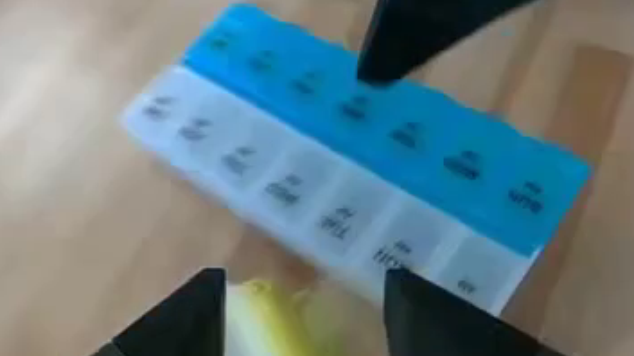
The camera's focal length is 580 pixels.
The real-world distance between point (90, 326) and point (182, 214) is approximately 6.8 centimetres.
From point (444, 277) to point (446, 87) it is 10.7 centimetres.
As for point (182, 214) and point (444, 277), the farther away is point (182, 214).
